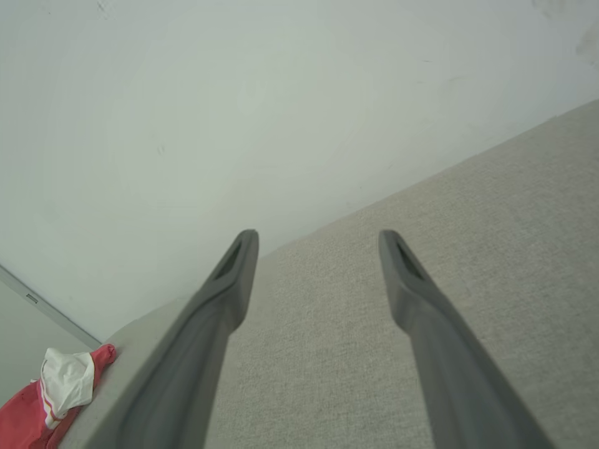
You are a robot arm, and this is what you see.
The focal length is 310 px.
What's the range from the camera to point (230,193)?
about 67.6 cm
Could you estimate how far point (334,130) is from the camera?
about 57.4 cm
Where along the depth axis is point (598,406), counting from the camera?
about 14.4 cm
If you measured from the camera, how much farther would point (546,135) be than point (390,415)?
about 14.8 cm
